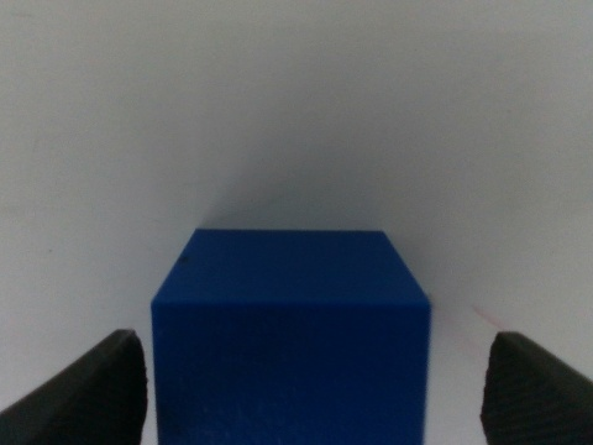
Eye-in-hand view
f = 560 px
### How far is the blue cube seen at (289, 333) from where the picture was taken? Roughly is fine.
11 cm

